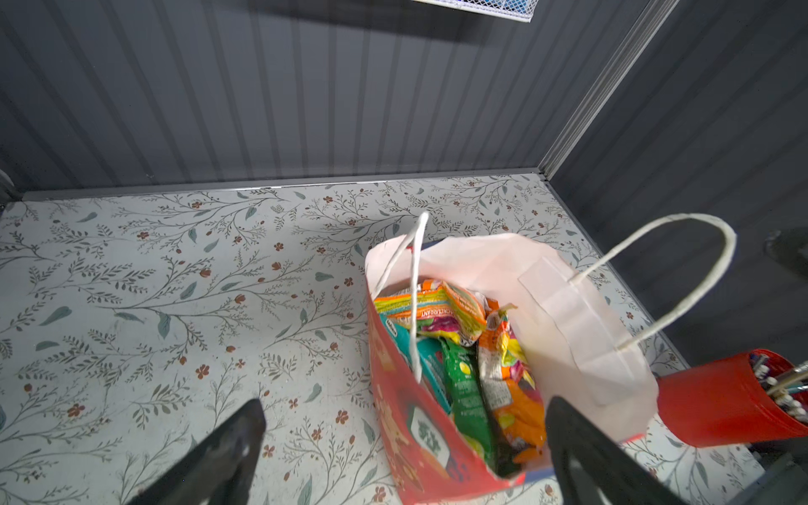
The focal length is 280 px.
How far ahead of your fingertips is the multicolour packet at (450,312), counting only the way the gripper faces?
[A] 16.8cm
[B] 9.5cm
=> [A]
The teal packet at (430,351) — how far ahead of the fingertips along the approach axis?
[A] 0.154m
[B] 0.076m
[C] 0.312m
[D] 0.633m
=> [A]
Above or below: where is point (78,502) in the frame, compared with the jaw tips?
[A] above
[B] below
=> [B]
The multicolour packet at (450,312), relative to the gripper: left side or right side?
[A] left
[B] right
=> [B]
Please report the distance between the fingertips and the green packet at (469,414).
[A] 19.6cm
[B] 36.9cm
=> [A]
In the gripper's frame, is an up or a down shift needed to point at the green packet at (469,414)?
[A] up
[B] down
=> [B]
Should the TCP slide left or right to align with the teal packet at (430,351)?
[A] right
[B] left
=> [A]
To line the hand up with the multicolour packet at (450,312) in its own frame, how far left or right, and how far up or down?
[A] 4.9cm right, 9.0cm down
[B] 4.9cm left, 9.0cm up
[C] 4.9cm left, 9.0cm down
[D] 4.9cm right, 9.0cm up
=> [A]
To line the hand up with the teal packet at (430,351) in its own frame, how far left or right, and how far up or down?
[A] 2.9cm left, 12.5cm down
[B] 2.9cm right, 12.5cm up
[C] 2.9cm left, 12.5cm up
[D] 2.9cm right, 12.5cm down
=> [D]
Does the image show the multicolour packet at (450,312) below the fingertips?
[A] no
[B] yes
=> [A]
